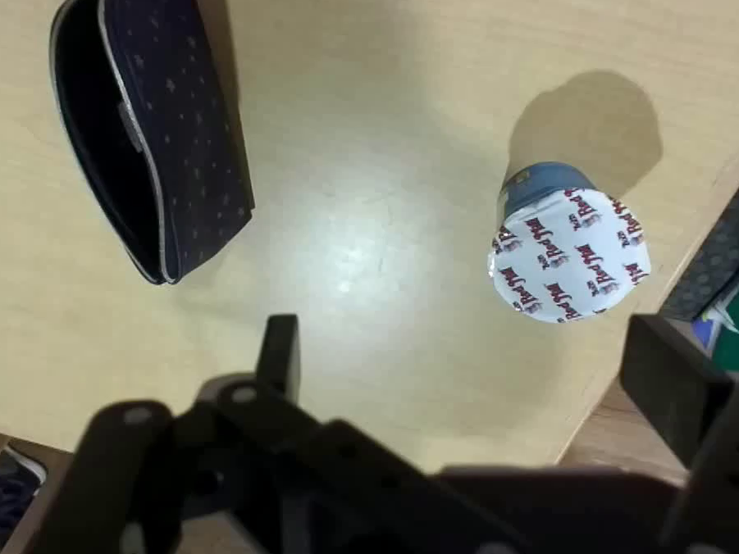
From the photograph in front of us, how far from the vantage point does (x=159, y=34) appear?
1.182 ft

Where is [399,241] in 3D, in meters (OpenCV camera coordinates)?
(0.024, -0.029, 0.489)

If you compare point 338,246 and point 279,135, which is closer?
point 279,135

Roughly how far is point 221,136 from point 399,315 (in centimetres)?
21.2

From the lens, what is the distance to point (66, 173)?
48.6cm

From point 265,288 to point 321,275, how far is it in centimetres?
5.3

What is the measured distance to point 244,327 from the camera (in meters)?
0.550

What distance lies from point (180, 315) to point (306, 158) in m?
0.200

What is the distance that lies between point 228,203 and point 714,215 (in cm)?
35.9

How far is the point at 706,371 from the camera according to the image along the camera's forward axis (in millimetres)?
130

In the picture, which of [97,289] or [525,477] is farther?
[97,289]

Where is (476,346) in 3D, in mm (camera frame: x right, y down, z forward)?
(94, 61, 534)

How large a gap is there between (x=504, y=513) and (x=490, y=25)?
0.377 meters

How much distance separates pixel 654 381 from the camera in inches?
5.80

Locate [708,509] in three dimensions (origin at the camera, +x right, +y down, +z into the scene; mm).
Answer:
(44, 30, 80)

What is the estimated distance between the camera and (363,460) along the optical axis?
0.089m

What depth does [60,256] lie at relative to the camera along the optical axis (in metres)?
0.528

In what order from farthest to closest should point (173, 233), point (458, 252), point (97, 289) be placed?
point (97, 289), point (458, 252), point (173, 233)

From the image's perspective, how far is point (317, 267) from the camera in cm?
50.9

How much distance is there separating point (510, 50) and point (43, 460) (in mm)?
1768

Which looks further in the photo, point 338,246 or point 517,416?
point 517,416

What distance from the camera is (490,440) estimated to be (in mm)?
588

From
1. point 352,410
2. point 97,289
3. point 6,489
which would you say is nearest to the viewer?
point 97,289
